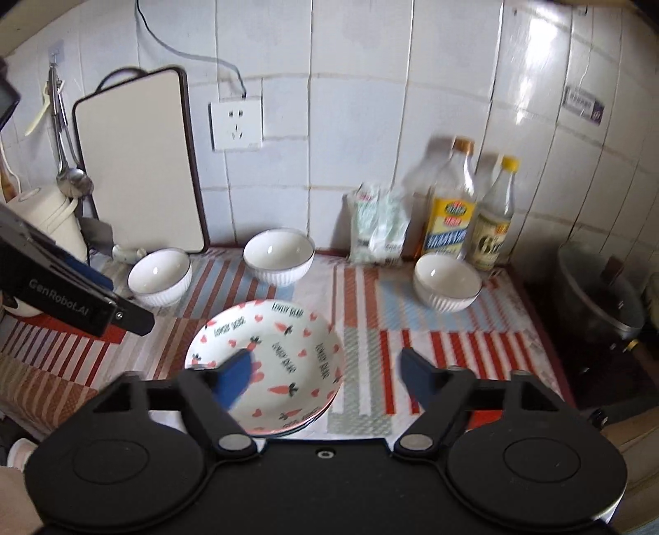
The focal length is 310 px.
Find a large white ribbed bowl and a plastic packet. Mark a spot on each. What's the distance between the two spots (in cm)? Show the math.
Large white ribbed bowl: at (447, 284), depth ≈ 50.1 cm
Plastic packet: at (378, 212), depth ≈ 52.5 cm
Difference in the image plane ≈ 17.4 cm
Depth difference = 52.5 - 50.1 = 2.4 cm
Distance = √(difference in the image plane² + depth difference²) = √(17.4² + 2.4²) = 17.6 cm
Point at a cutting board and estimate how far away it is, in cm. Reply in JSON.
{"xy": [134, 131], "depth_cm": 41.2}
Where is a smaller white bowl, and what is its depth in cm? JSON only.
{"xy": [278, 255], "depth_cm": 53.7}
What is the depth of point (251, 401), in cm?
33.8
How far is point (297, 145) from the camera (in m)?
0.469
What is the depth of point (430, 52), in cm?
34.6
